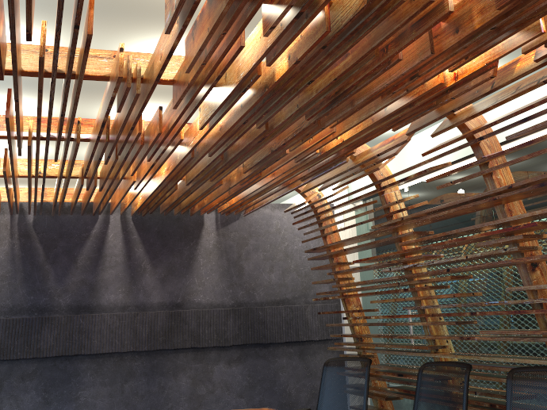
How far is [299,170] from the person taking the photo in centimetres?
685

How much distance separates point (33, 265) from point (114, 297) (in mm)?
1054

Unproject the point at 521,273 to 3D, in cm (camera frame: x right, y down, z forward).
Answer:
(178, 48, 518)

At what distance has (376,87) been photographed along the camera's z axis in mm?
4305

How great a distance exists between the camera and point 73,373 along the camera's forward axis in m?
8.77

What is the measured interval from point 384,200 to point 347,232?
3.35m

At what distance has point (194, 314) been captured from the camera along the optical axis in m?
9.29

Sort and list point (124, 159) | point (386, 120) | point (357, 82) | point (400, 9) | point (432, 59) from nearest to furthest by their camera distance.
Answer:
point (400, 9) → point (432, 59) → point (357, 82) → point (386, 120) → point (124, 159)

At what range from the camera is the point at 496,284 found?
7.04m

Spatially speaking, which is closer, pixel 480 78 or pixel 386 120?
pixel 480 78

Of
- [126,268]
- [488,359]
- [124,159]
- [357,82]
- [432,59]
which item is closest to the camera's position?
[432,59]

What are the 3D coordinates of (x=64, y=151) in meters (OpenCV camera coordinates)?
(-1.65, -0.42, 5.55)

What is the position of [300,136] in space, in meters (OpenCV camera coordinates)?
(0.21, -0.53, 5.44)

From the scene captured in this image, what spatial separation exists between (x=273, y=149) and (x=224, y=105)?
4.22 ft

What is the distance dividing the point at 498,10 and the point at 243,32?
1.27 meters

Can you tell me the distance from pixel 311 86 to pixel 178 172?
8.14 ft

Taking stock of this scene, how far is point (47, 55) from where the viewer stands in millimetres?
4267

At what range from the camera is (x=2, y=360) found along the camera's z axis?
8558mm

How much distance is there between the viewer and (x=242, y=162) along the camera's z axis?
6268 millimetres

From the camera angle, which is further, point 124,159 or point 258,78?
point 124,159

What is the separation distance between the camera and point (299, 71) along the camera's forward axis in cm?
391

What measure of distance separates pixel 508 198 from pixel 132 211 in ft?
17.7

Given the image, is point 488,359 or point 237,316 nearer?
point 488,359
